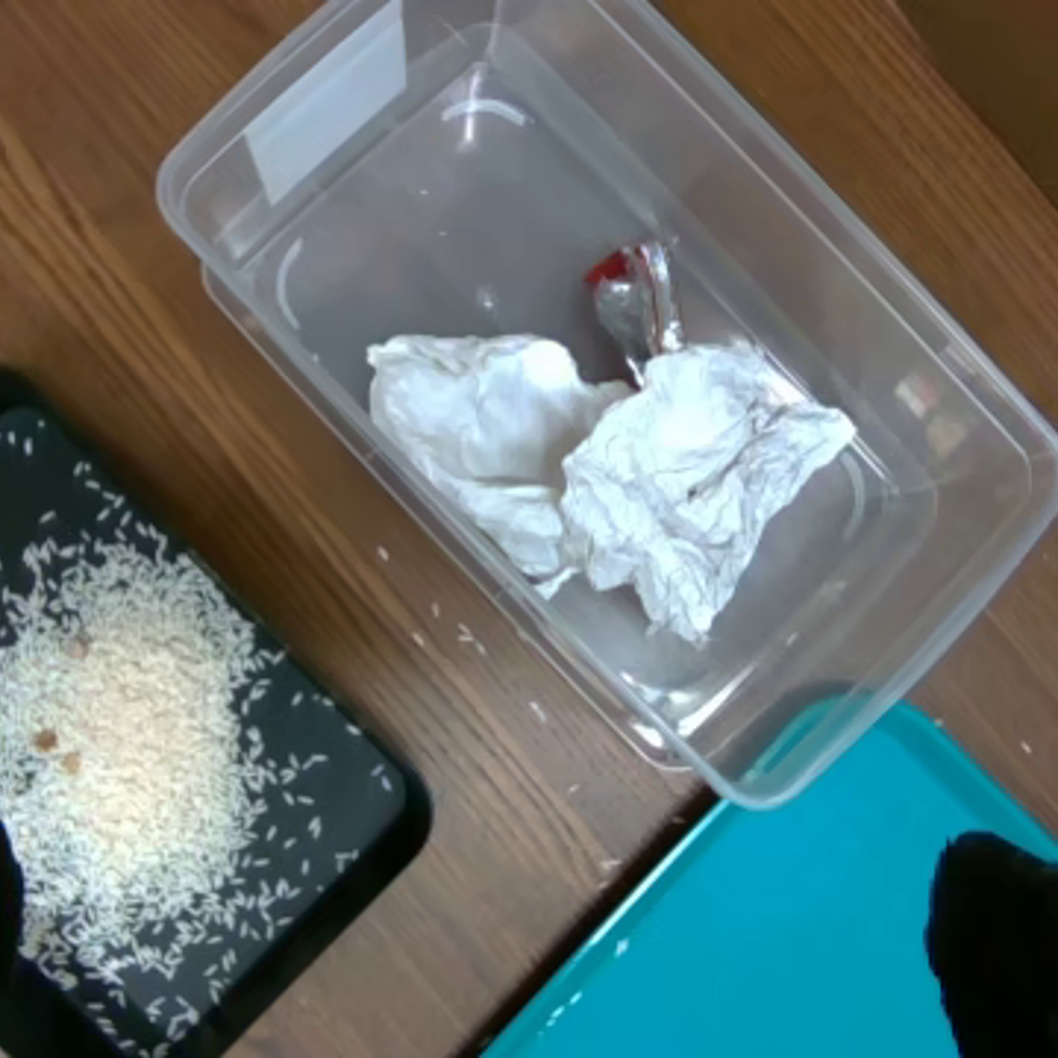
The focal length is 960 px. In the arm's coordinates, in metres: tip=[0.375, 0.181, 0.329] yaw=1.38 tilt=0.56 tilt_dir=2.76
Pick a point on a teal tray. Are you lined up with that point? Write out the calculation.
Teal tray: pixel (753, 956)
Where the gripper would land: (386, 672)
Gap right in the image ≈ 0.167 m
Gap up in the image ≈ -0.127 m
Image right, in the arm's axes = (cos(yaw), sin(yaw)) = (cos(1.38), sin(1.38)) = (0.190, 0.982)
Image up, in the arm's axes = (-sin(yaw), cos(yaw)) = (-0.982, 0.190)
Move = gap right × image right + gap up × image up = 0.167 × (0.190, 0.982) + (-0.127) × (-0.982, 0.190) = (0.156, 0.140) m
Goal = tip + move = (0.375, 0.181) + (0.156, 0.140) = (0.531, 0.321) m
Length of the move = √(0.156² + 0.140²) = 0.210 m
Lined up (within 0.02 m)? 0.210 ≥ 0.02, so no
